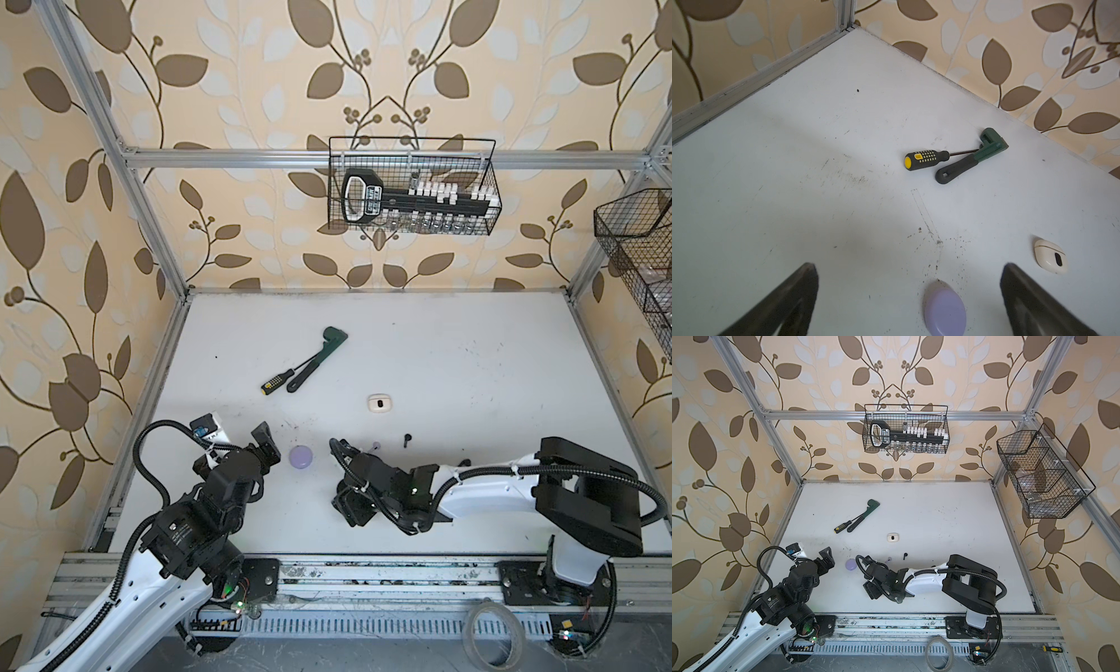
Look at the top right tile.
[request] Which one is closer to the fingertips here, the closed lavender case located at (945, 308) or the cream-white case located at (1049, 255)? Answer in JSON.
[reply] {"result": "closed lavender case"}
